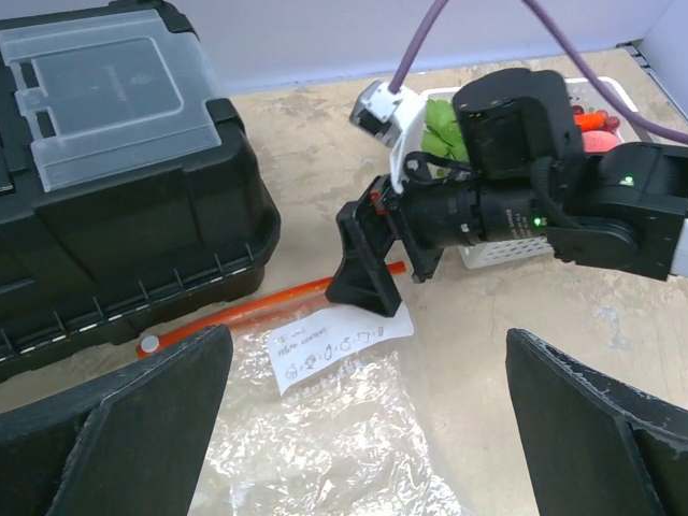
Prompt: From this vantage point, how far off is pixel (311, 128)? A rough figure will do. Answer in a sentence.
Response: Looking through the camera, pixel (311, 128) is about 0.60 metres away.

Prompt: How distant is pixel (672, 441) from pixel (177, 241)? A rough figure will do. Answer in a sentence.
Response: The estimated distance from pixel (672, 441) to pixel (177, 241) is 0.33 metres.

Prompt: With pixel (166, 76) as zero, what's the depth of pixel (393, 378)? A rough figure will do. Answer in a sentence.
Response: With pixel (166, 76) set to zero depth, pixel (393, 378) sits at 0.13 metres.

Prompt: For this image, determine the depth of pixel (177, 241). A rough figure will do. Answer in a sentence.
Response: Pixel (177, 241) appears at a camera distance of 0.34 metres.

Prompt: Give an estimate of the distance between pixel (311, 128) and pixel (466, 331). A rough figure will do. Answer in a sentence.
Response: distance from pixel (311, 128) to pixel (466, 331) is roughly 0.32 metres

